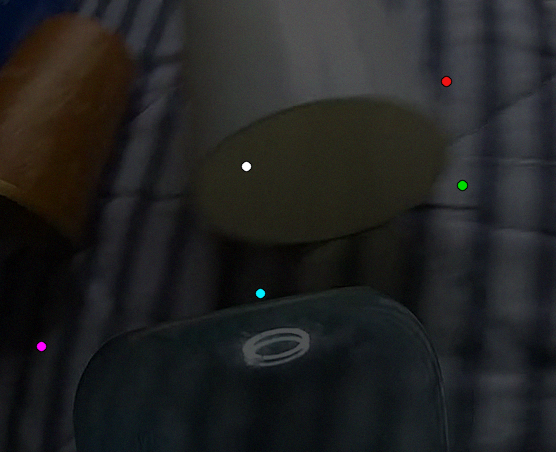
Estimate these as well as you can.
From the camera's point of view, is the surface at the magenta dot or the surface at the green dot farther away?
The surface at the magenta dot

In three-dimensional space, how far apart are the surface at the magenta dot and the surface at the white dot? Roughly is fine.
Roughly 128 millimeters

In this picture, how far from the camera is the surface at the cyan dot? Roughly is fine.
Roughly 183 millimeters

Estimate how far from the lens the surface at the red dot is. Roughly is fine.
Roughly 193 millimeters

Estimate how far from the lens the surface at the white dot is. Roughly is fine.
Roughly 138 millimeters

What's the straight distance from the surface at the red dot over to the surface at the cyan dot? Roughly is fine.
Roughly 107 millimeters

